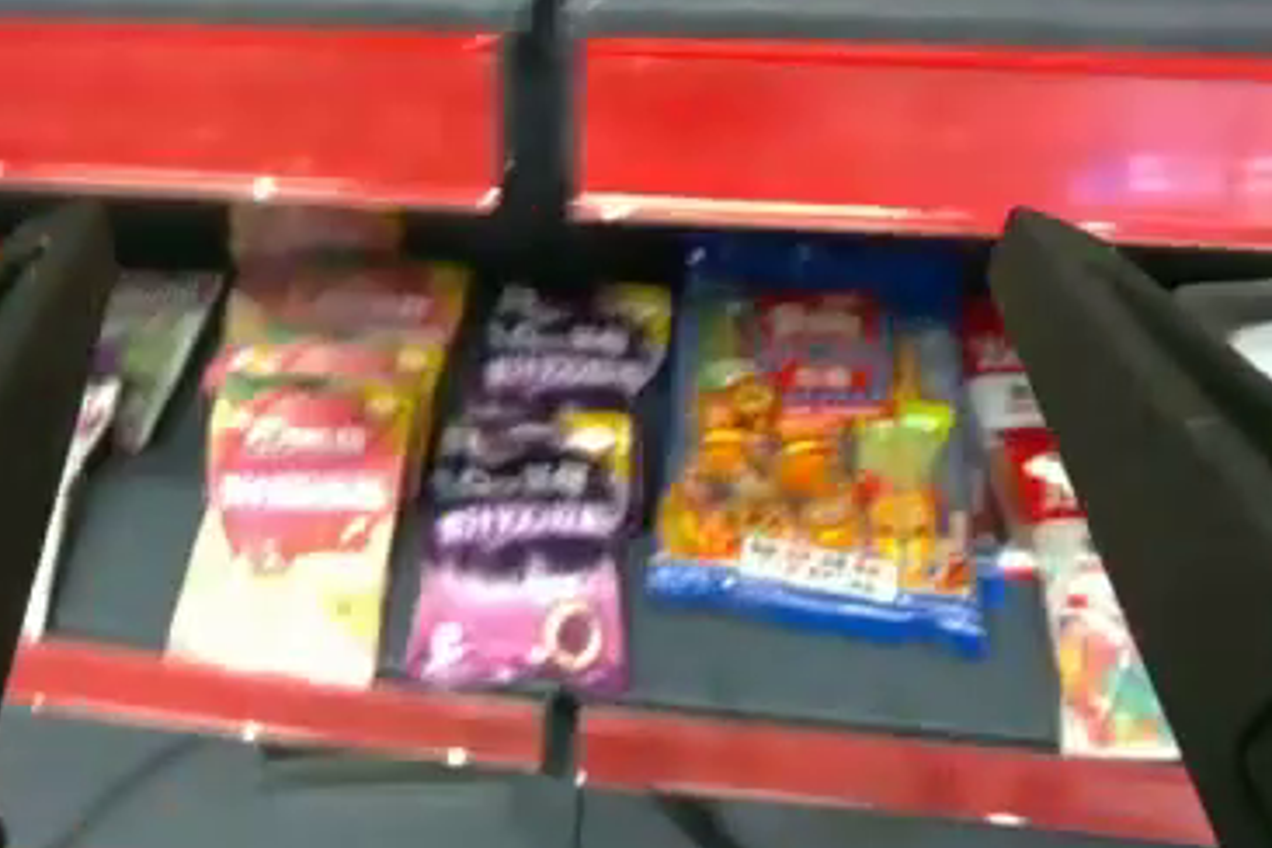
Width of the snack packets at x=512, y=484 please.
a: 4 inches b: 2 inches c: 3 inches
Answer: a: 4 inches
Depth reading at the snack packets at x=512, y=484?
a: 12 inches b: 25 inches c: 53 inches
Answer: b: 25 inches
